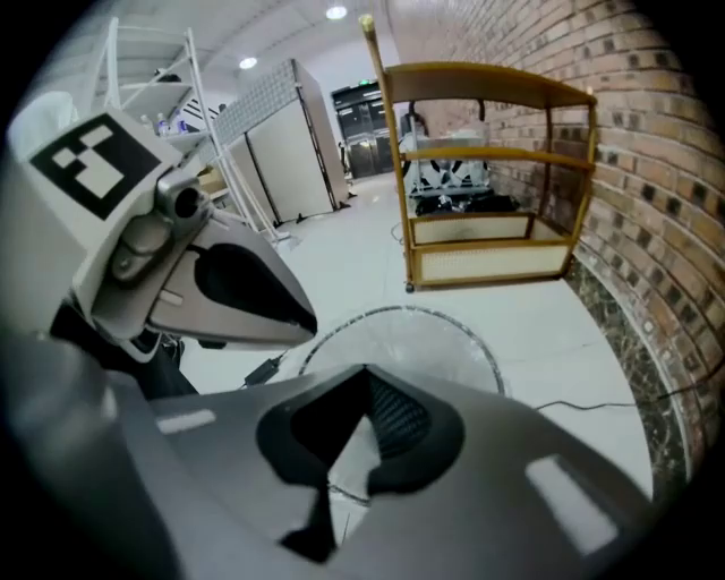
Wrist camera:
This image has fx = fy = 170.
What is the depth value of the basket at (453,334)? (Unit: inches) Tell me briefly.
7.9 inches, roughly.
how far away is the point at (410,246) from the camera in this shot
(Unit: inches) Tell me briefly.
Approximately 20.5 inches.
Which would the camera see as farther away: the point at (324,129) or the point at (454,209)? Tell me briefly.
The point at (324,129), it's more distant.
Depth of the point at (479,236) from the viewer? (Unit: inches) Tell me briefly.
Depth: 27.6 inches.
Depth order question: does the point at (244,205) come after the point at (273,190) going away from the camera?
no
So how far away from us is the point at (384,261) in this picture? (Unit: inches) Tell me briefly.
The camera is 33.1 inches from the point at (384,261).
